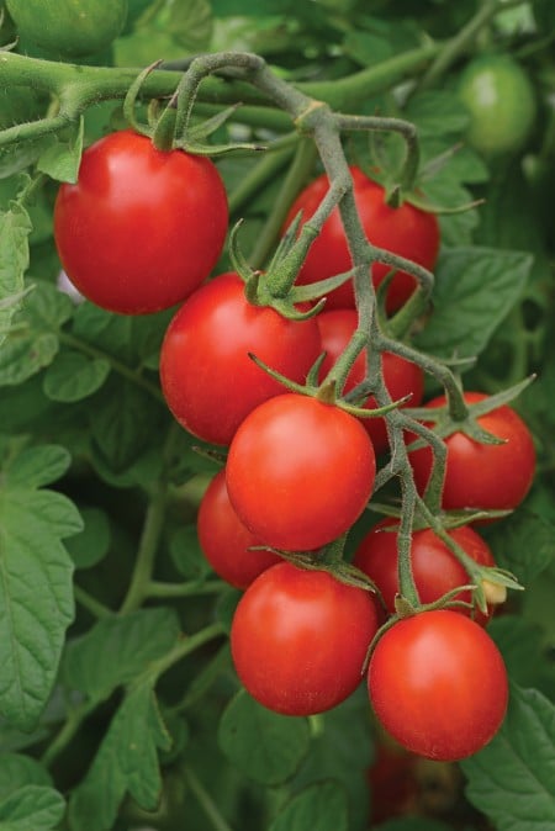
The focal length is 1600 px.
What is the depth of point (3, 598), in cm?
33.7
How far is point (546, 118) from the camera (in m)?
0.455
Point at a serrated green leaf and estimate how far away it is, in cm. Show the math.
Location: (121, 652)
Edges: (64, 683), (175, 617)
Span in pixels = sqrt((175 - 64)**2 + (683 - 617)**2) = 129 px
True span ~ 3.1 cm
Distance = focal length * true span / span in pixels = 1600 * 3.1 / 129 = 38.4 cm
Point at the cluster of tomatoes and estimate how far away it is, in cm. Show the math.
Location: (301, 446)
Edges: (128, 131), (464, 752)
Span in pixels = sqrt((464 - 128)**2 + (752 - 131)**2) = 706 px
True span ~ 13.6 cm
Distance = focal length * true span / span in pixels = 1600 * 13.6 / 706 = 30.8 cm
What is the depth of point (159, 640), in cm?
38.1
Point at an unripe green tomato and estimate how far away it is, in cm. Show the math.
Location: (497, 104)
Edges: (491, 54), (503, 152)
Span in pixels = sqrt((503 - 491)**2 + (152 - 54)**2) = 99 px
True span ~ 2.6 cm
Distance = focal length * true span / span in pixels = 1600 * 2.6 / 99 = 42.0 cm
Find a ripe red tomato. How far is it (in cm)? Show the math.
Location: (141, 223)
Edges: (99, 305), (175, 152)
Span in pixels = sqrt((175 - 99)**2 + (305 - 152)**2) = 171 px
True span ~ 3.3 cm
Distance = focal length * true span / span in pixels = 1600 * 3.3 / 171 = 30.9 cm
